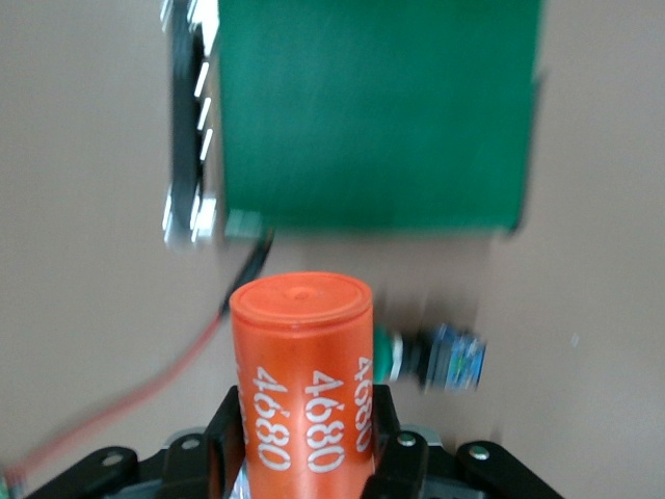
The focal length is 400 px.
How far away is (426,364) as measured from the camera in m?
0.271

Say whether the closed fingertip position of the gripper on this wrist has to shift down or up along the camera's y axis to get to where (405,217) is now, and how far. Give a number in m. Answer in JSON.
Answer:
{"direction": "up", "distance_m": 0.081}

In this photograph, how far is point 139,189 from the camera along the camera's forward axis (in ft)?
0.816

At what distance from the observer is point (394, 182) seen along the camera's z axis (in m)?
0.198

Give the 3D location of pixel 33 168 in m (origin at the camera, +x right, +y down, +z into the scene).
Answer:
(-0.181, -0.051, 0.239)

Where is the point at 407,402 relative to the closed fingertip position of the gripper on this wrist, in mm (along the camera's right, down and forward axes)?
(66, 52, 145)

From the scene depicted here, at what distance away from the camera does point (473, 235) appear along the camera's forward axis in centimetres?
28.3

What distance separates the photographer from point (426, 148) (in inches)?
7.67

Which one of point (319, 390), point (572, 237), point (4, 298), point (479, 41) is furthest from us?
point (572, 237)

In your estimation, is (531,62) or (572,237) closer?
(531,62)

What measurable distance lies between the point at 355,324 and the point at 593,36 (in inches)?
10.65

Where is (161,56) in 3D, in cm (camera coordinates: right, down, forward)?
(-10.2, -11.5, 23.3)

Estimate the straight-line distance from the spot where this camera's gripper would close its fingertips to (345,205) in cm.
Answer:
9.4

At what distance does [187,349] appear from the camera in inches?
10.89

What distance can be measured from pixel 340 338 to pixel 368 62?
0.431 ft

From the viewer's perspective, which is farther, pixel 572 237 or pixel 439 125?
pixel 572 237

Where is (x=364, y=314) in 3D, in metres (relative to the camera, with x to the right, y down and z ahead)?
(0.008, 0.018, 0.118)

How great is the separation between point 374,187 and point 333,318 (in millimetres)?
102

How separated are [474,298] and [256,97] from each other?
0.206 meters

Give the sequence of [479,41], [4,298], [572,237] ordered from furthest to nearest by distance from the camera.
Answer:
[572,237], [4,298], [479,41]

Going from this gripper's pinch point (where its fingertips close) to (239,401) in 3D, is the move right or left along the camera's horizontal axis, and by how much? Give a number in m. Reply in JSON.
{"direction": "left", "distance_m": 0.021}

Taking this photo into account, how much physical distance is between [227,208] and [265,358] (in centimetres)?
9.9

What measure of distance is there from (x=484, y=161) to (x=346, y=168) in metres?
0.069

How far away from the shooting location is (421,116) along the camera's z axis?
191mm

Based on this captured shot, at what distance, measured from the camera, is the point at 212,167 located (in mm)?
192

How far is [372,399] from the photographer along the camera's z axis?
141 mm

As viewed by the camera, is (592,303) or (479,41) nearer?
(479,41)
